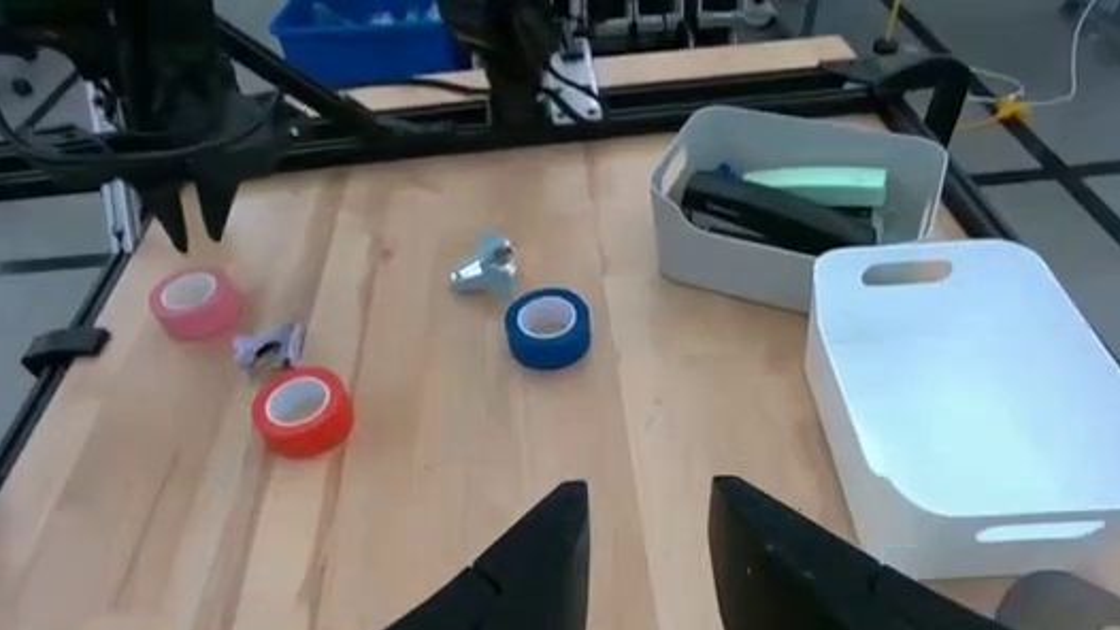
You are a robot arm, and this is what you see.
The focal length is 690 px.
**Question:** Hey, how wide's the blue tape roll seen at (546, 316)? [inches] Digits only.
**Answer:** 2.4

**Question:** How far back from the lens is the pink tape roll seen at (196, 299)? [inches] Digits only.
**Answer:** 21.3

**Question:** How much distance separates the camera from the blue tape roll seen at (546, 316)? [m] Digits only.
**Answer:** 0.506

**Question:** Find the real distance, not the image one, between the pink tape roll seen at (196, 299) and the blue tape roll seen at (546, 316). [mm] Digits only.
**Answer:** 279

